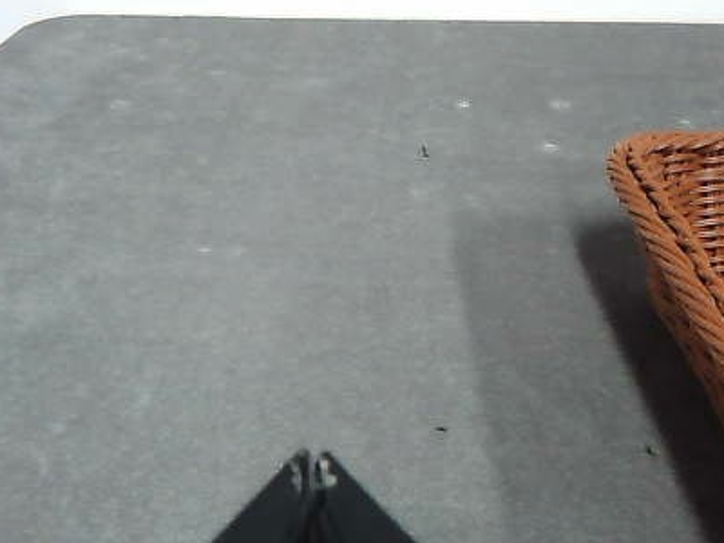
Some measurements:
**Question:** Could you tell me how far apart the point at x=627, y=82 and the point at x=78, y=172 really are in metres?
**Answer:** 0.386 m

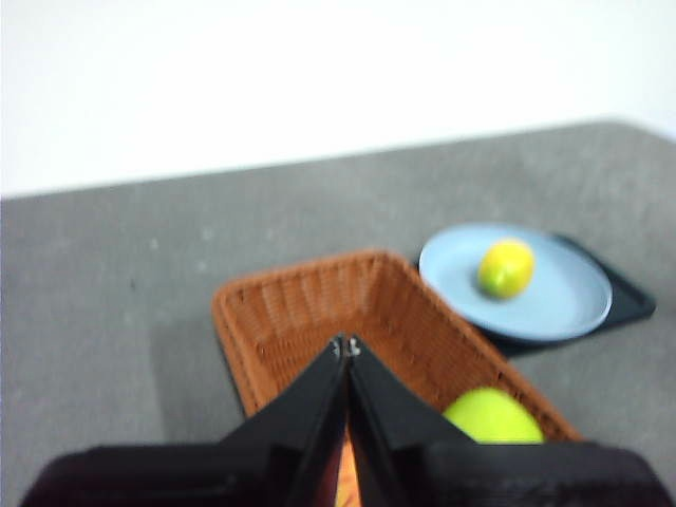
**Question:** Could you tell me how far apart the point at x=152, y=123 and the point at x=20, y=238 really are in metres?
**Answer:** 0.235 m

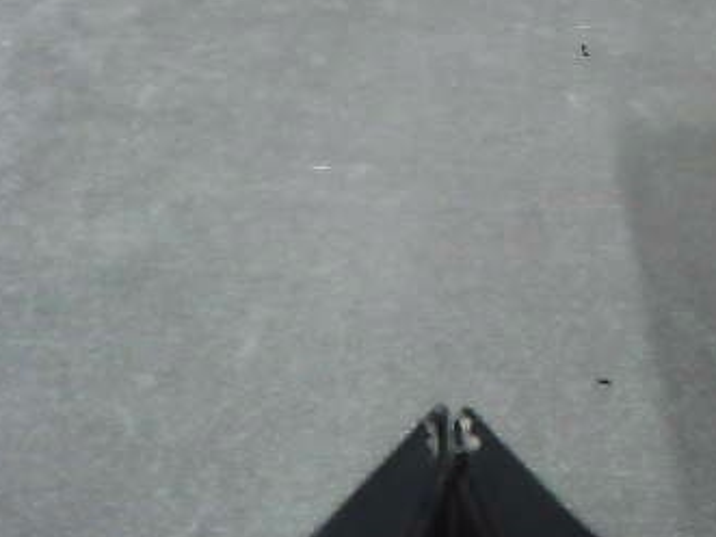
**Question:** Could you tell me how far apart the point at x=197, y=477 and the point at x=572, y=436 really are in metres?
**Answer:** 0.105 m

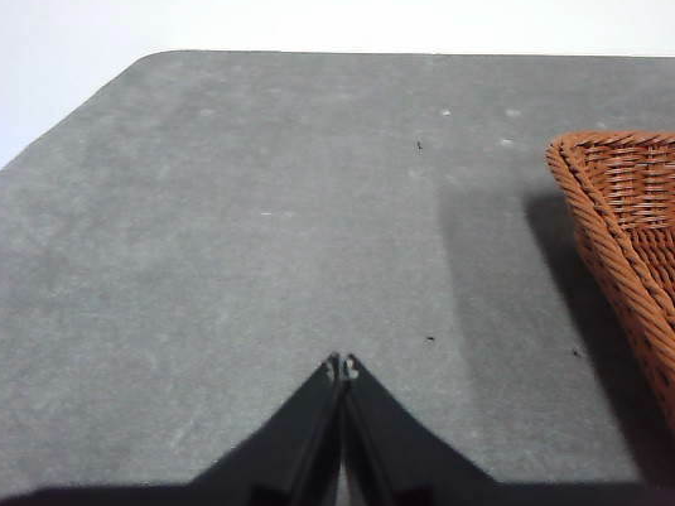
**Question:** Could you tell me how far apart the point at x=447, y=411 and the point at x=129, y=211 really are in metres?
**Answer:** 0.265 m

